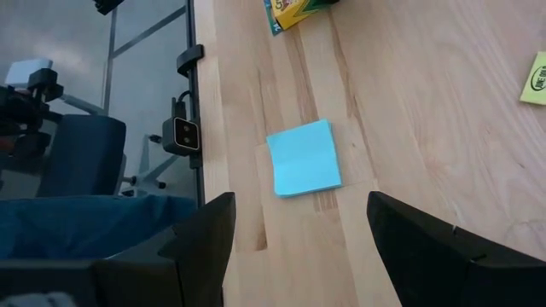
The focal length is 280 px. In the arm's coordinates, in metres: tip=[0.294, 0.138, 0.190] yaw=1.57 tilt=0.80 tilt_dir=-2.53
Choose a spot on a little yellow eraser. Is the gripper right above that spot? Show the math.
Little yellow eraser: pixel (533, 96)
Spot straight below the gripper: (386, 219)
Gap right in the image ≈ 0.131 m
Gap up in the image ≈ 0.099 m
Image right, in the arm's axes = (cos(yaw), sin(yaw)) = (cos(1.57), sin(1.57)) = (0.001, 1.000)
Image up, in the arm's axes = (-sin(yaw), cos(yaw)) = (-1.000, 0.001)
Move = gap right * image right + gap up * image up = 0.131 * (0.001, 1.000) + 0.099 * (-1.000, 0.001) = (-0.099, 0.131) m
New position = tip + move = (0.294, 0.138) + (-0.099, 0.131) = (0.195, 0.269) m
Length of the move = sqrt((-0.099)^2 + 0.131^2) = 0.164 m
Lined up (within 0.02 m)? 0.164 >= 0.02, so no
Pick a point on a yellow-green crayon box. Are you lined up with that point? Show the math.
Yellow-green crayon box: pixel (288, 12)
Spot straight below the gripper: (386, 219)
Gap right in the image ≈ -0.086 m
Gap up in the image ≈ 0.262 m
Image right, in the arm's axes = (cos(yaw), sin(yaw)) = (cos(1.57), sin(1.57)) = (0.001, 1.000)
Image up, in the arm's axes = (-sin(yaw), cos(yaw)) = (-1.000, 0.001)
Move = gap right * image right + gap up * image up = -0.086 * (0.001, 1.000) + 0.262 * (-1.000, 0.001) = (-0.262, -0.086) m
New position = tip + move = (0.294, 0.138) + (-0.262, -0.086) = (0.032, 0.052) m
Length of the move = sqrt((-0.262)^2 + (-0.086)^2) = 0.276 m
Lined up (within 0.02 m)? 0.276 >= 0.02, so no
